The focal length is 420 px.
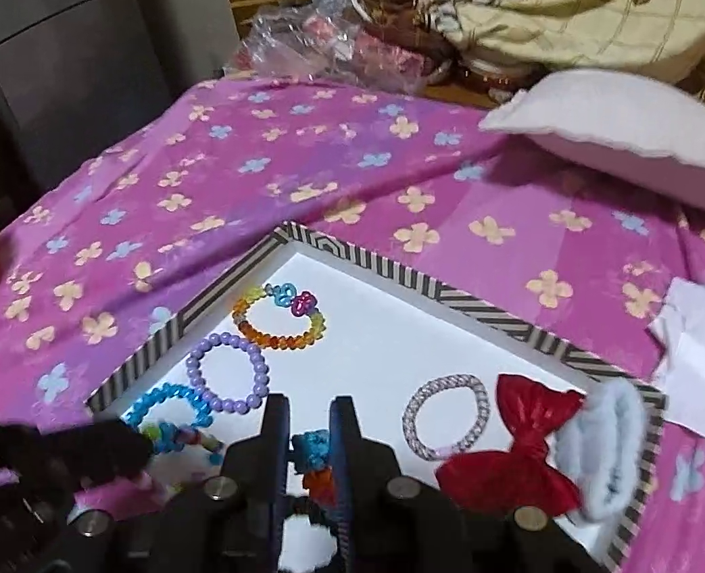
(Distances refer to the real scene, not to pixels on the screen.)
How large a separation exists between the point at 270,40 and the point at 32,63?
2.448ft

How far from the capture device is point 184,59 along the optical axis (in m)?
1.437

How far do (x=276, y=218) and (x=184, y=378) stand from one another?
17.6 cm

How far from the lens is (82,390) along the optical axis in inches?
11.48

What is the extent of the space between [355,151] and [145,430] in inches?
15.86

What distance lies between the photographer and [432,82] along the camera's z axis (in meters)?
0.716

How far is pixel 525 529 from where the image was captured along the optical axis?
0.213 feet

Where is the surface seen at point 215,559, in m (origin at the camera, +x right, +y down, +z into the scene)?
(-0.024, 0.051, 0.061)

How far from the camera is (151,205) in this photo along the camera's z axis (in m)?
0.482

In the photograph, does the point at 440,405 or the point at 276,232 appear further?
the point at 276,232

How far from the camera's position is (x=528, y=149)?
1.540 feet

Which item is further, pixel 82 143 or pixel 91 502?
pixel 82 143

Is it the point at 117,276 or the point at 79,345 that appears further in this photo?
the point at 117,276

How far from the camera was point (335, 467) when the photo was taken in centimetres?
9.7

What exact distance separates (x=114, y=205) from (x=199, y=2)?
4.012ft

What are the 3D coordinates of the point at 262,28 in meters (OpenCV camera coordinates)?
(-0.162, -0.515, 0.690)

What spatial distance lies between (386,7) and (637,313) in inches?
30.01

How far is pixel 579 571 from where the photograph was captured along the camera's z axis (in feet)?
0.173

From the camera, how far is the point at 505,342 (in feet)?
0.908

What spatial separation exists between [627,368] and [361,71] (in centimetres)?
70.4

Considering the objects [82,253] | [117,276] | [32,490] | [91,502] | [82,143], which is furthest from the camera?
[82,143]

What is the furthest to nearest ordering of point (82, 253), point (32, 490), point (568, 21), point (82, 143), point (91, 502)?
point (82, 143)
point (568, 21)
point (82, 253)
point (91, 502)
point (32, 490)

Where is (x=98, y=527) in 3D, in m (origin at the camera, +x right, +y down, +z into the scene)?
(-0.047, 0.046, 0.058)
